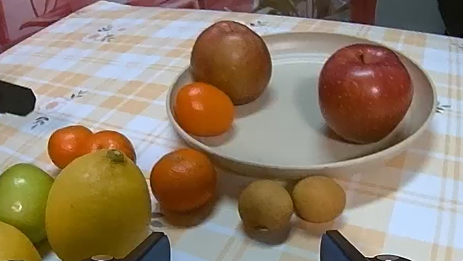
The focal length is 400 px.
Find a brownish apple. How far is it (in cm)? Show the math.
Location: (229, 58)
Edges: (196, 38), (268, 82)
Span in the image = sqrt((268 - 196)^2 + (82 - 38)^2) = 84 px
Actual span ≈ 6.4 cm
Depth = focal length * actual span / span in the image = 400 * 6.4 / 84 = 30.5 cm
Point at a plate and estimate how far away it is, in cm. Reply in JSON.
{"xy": [280, 136], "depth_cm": 27.9}
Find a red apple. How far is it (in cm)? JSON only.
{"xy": [364, 82], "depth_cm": 22.5}
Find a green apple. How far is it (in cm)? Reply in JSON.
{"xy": [20, 192], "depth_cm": 19.9}
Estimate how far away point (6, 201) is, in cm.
19.5
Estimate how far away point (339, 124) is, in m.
0.241
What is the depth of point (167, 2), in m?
0.770
